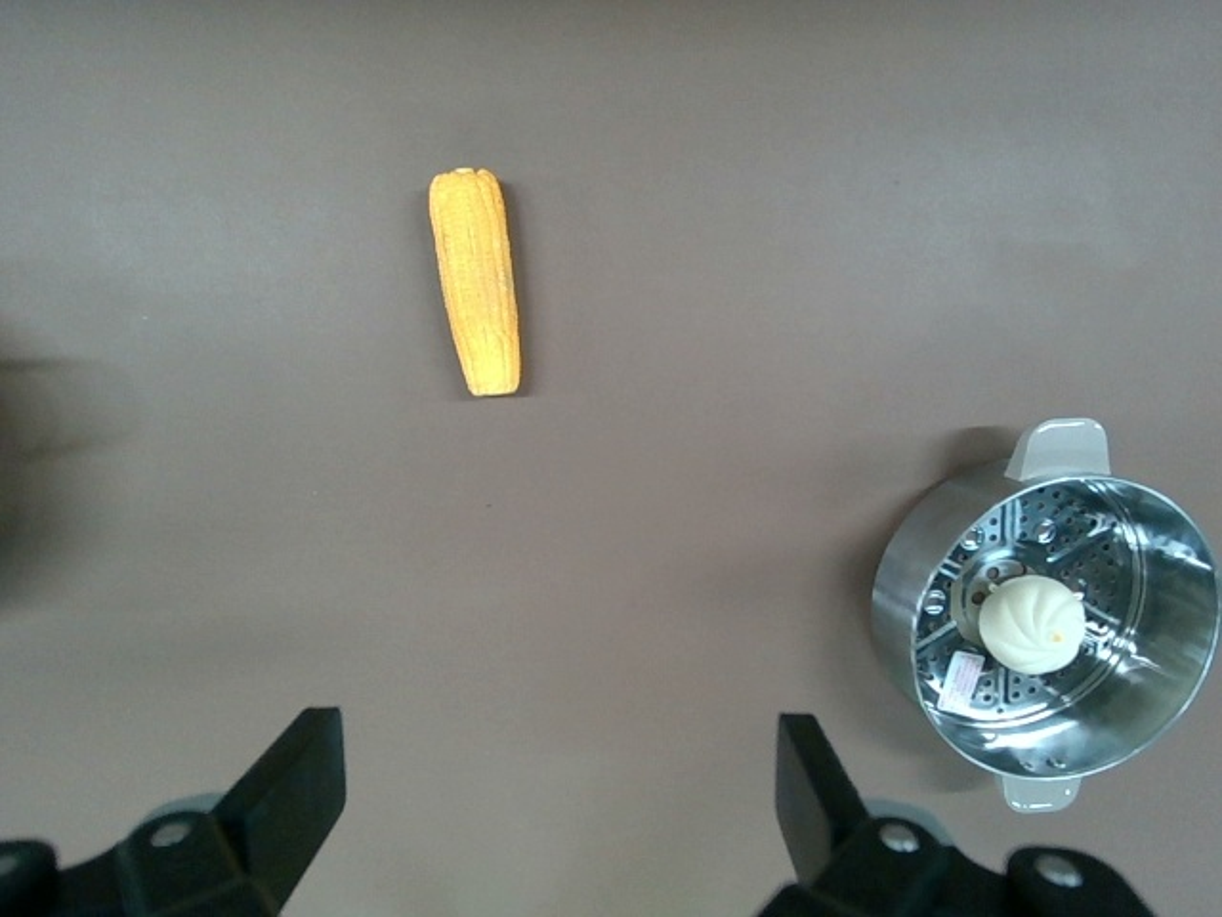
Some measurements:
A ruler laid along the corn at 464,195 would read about 0.154m.
